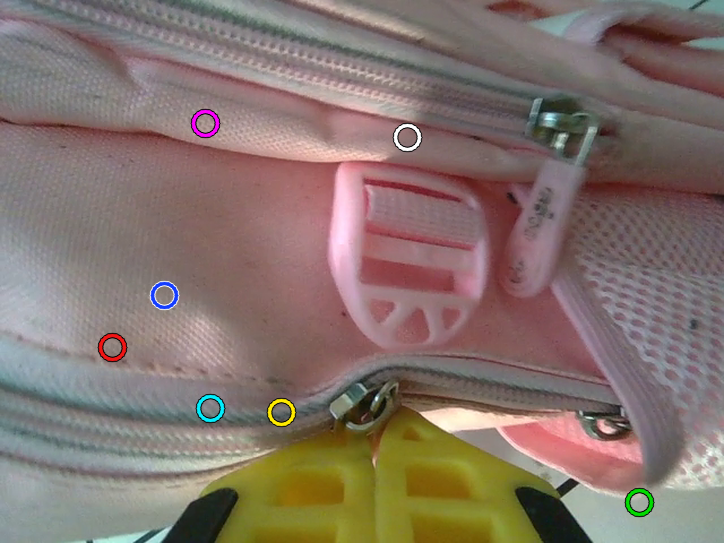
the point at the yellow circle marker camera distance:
3.2 inches
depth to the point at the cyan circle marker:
3.1 inches
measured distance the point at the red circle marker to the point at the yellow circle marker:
1.2 inches
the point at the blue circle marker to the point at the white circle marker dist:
2.2 inches
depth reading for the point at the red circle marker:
3.0 inches
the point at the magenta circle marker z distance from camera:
3.4 inches
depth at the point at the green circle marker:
7.5 inches
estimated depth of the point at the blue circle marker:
3.2 inches
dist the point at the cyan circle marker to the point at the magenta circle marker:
2.1 inches
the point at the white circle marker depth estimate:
3.6 inches
